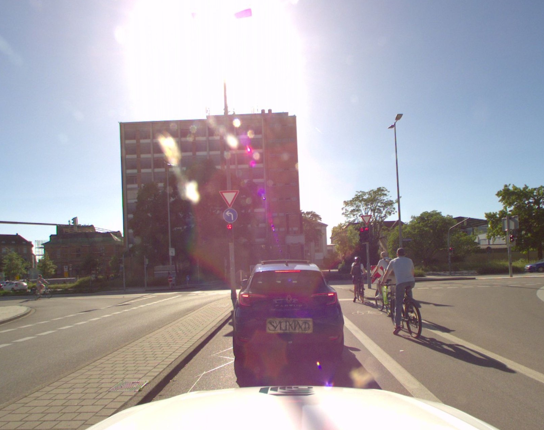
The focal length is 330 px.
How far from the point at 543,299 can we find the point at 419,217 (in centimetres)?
3529

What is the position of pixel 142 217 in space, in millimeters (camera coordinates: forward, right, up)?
(51274, -19817, -529)

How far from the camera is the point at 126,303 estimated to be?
52.0ft

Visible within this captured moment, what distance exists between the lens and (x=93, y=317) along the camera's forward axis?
36.3 feet

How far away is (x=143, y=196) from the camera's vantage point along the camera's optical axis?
52383 millimetres

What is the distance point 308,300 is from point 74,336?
6.32 meters

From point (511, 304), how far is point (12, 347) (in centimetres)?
1386

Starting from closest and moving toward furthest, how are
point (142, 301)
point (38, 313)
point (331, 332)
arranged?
point (331, 332)
point (38, 313)
point (142, 301)

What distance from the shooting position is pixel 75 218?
27714mm

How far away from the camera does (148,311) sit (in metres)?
11.6

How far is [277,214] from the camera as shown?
8065 cm

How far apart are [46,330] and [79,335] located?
216 centimetres

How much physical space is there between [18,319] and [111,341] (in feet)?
27.5

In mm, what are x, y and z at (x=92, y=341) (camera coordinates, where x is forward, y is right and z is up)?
(6820, -3834, -2681)

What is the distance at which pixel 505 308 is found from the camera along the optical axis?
954 centimetres

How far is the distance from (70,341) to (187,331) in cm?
267

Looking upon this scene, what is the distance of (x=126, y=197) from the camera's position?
81.8m

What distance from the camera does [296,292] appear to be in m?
4.86

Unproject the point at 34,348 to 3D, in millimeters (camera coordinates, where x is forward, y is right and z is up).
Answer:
(6600, -4887, -2708)

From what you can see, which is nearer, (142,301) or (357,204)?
(142,301)

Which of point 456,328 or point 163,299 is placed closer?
point 456,328

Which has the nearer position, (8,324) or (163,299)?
(8,324)

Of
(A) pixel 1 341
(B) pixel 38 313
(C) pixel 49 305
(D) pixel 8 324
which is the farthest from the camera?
(C) pixel 49 305
